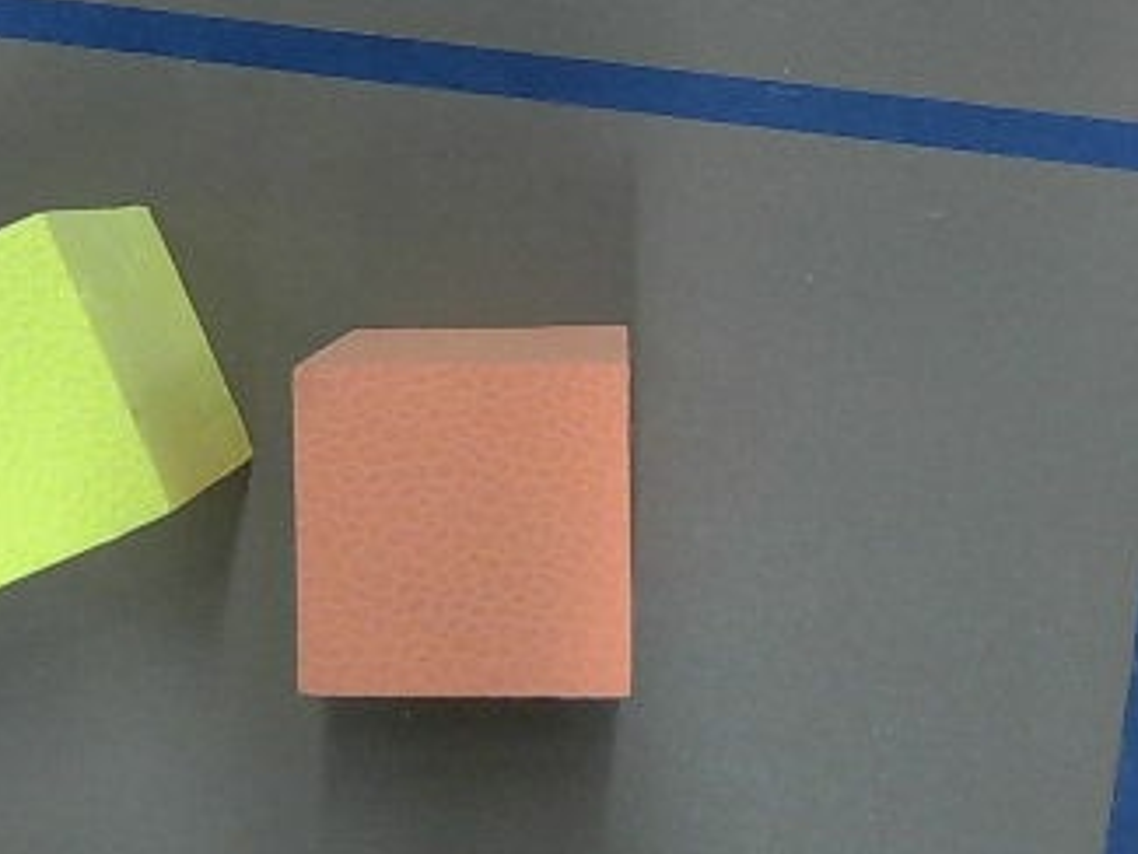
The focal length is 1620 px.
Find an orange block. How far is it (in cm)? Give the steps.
Location: (467, 491)
Edges: (299, 510), (628, 510)
Size in the image = 628 − 299 = 329 px
Physical size ≈ 5.9 cm
Distance = focal length × physical size / size in the image = 1620 × 5.9 / 329 = 29.1 cm
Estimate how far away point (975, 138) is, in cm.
34.1
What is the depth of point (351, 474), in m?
0.29
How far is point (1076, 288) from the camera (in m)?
0.34
